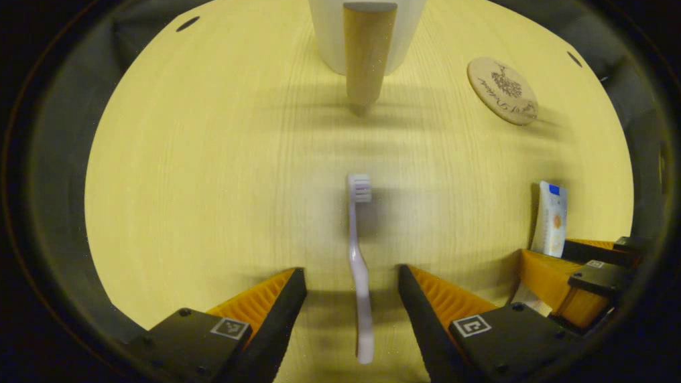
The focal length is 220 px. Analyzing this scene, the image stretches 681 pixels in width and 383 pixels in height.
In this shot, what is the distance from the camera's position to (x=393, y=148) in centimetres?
15.1

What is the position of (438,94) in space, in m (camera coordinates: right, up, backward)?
(0.088, 0.097, -0.157)

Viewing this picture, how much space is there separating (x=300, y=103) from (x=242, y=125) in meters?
0.05

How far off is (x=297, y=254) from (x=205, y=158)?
120mm

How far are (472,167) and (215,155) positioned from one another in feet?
0.70

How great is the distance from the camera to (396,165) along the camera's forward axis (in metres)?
0.15

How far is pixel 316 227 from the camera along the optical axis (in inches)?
5.73

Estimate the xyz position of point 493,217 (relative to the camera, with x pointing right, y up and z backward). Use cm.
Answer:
(12.3, -2.6, -13.9)

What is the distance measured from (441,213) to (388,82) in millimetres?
133

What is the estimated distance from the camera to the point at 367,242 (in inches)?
5.62

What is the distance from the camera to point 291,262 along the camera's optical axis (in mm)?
143

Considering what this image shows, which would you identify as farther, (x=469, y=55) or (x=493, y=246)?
(x=469, y=55)

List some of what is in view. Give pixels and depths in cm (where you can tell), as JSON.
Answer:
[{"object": "cup", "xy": [366, 18]}, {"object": "toothbrush", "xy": [358, 271], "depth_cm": 13.5}, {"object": "worktop", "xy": [218, 171], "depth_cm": 15.4}]

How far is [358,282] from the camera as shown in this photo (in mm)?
133

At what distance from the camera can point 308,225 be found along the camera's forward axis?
14.6 cm

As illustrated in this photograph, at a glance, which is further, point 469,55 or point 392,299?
point 469,55

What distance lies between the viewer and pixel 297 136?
0.16m

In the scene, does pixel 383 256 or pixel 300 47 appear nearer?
pixel 383 256
